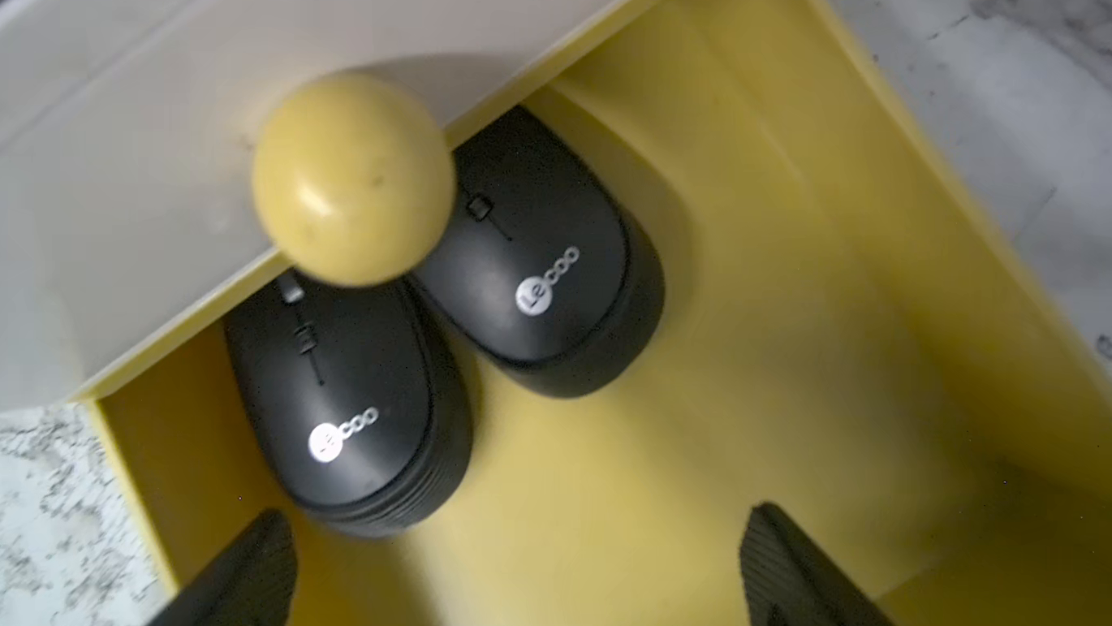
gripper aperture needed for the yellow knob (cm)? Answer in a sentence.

Side to side, the width of the yellow knob is about 2.7 centimetres.

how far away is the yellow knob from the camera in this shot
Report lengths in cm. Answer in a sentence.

The z-distance from the camera to the yellow knob is 6.9 centimetres.

